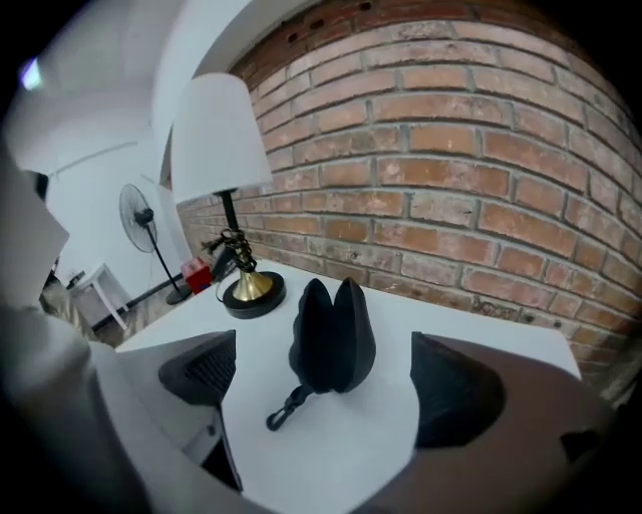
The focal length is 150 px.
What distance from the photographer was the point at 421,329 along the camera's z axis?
0.624 ft

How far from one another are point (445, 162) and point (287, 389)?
378 millimetres

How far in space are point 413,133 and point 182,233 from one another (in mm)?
2476

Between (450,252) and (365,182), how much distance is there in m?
0.202

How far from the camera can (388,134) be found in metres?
0.201

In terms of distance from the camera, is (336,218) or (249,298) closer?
(249,298)

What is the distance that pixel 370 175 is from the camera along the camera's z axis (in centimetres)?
25.0

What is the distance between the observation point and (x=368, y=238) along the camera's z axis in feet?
0.999

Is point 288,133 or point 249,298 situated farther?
point 288,133

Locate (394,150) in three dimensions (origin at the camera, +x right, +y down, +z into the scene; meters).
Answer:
(0.126, -0.182, 0.208)

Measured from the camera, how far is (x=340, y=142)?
252 millimetres

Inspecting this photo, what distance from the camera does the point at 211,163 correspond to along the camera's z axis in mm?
132

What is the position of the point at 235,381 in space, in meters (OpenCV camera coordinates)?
(-0.106, 0.156, 0.144)

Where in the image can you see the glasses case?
(334, 335)

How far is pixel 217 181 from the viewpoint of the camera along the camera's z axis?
0.139 metres

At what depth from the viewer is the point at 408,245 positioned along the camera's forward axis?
0.262 metres

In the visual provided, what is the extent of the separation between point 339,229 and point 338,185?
0.096m

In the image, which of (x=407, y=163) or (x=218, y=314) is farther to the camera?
(x=218, y=314)
